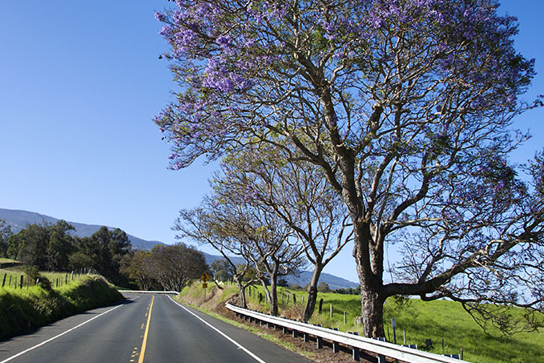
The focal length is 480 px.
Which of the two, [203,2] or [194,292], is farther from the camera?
[194,292]

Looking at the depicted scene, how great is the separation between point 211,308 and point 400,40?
40533mm

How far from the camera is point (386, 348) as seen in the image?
1262 cm

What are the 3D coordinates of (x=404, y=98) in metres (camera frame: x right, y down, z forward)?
(4.05, -2.60, 15.63)

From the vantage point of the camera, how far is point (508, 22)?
15.1 meters

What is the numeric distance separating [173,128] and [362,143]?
5913 millimetres

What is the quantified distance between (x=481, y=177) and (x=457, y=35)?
13.8 feet

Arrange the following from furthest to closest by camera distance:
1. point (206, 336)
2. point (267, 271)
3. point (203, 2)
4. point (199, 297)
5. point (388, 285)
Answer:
point (199, 297) > point (267, 271) > point (206, 336) > point (388, 285) > point (203, 2)

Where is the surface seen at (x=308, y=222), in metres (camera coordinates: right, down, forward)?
(1.98, 2.26, 27.98)

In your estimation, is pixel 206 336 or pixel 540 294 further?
pixel 206 336

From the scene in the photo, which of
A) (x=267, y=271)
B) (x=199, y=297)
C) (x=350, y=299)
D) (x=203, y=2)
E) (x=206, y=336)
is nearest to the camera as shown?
(x=203, y=2)

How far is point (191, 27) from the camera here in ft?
47.5

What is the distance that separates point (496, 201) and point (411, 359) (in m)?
6.12

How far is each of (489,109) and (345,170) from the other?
4.61 meters

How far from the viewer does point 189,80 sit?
15177mm

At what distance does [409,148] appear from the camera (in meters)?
14.9

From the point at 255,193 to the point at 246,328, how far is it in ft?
24.8

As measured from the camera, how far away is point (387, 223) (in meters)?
16.6

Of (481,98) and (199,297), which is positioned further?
(199,297)

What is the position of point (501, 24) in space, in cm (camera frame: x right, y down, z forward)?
(667, -464, 1499)

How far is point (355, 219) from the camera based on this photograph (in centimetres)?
1642

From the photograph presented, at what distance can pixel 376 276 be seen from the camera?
16.8 m

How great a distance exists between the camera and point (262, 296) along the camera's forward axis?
1973 inches
